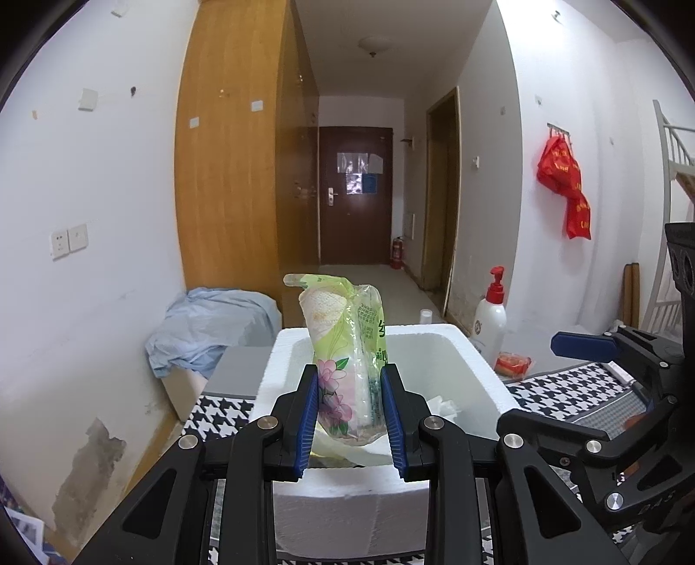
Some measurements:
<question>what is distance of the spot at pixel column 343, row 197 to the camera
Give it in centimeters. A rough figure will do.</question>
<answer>Around 357 centimeters.</answer>
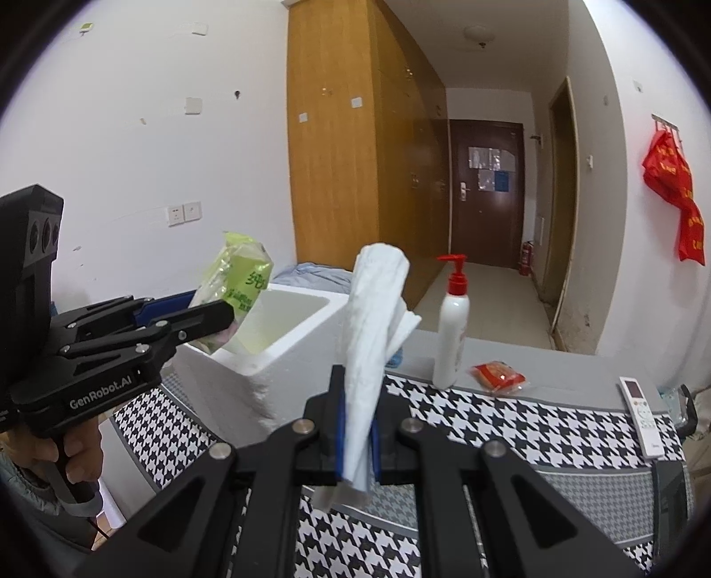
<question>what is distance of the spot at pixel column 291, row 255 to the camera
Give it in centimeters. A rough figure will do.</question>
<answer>Around 171 centimeters.</answer>
